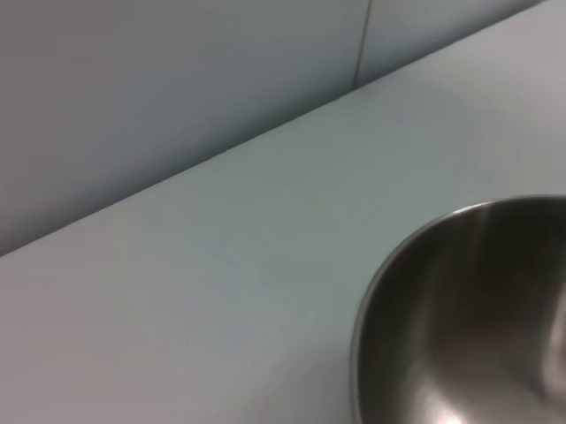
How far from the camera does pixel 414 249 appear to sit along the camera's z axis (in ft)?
0.853

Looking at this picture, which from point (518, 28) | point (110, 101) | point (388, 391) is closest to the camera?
point (388, 391)

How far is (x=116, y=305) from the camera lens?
1.009 feet

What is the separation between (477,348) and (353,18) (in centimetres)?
30.6

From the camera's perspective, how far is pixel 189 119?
0.407 meters

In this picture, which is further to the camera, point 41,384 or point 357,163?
point 357,163

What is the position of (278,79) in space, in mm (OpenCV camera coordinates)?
(1, -113, 449)

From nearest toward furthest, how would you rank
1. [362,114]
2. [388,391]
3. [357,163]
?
[388,391] < [357,163] < [362,114]

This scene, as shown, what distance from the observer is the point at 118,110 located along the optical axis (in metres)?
0.359

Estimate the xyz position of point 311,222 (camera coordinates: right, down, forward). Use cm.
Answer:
(2.4, 0.5, 36.4)

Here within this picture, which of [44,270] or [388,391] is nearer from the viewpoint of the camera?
[388,391]

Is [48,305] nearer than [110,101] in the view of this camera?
Yes

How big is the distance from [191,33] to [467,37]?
1.165ft

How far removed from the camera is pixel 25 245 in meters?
0.367

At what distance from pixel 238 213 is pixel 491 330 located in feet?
0.569

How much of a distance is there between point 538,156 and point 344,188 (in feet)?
0.534

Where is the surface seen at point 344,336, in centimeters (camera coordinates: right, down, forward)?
(3.7, 6.7, 29.8)

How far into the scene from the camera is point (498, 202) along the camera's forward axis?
0.264 m

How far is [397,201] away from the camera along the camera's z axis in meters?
0.383

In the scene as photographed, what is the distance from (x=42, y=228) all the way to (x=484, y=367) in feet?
0.950

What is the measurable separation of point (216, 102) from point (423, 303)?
0.228m

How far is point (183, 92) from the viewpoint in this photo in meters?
0.388

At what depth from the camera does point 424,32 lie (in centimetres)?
55.8
